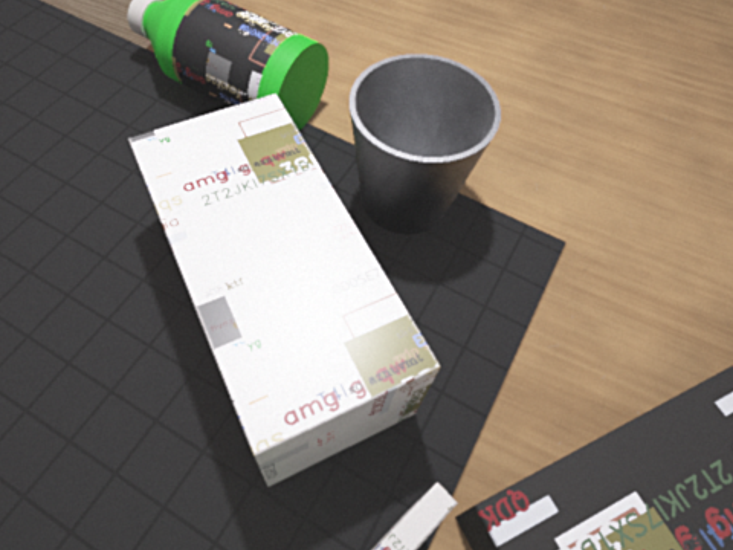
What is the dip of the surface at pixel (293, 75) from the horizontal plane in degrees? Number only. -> 88
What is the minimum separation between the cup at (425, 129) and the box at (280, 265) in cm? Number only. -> 3
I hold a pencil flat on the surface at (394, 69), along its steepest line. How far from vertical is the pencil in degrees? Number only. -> 10
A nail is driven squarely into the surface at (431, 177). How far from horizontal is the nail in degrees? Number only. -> 9
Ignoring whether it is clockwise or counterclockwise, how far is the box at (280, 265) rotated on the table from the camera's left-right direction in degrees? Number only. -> 63
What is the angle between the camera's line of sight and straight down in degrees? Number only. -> 30
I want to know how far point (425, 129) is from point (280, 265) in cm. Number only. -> 16
